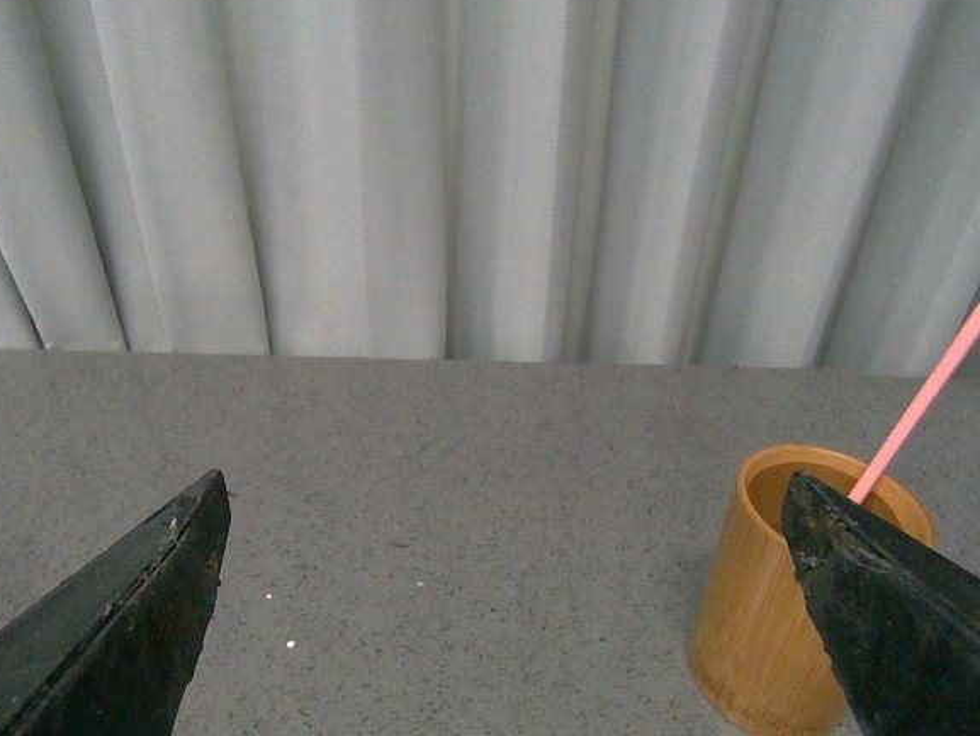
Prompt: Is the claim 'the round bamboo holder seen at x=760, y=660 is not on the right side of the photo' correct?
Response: no

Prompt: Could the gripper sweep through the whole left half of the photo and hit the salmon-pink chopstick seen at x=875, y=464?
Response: no

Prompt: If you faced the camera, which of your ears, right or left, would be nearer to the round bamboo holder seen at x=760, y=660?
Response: left

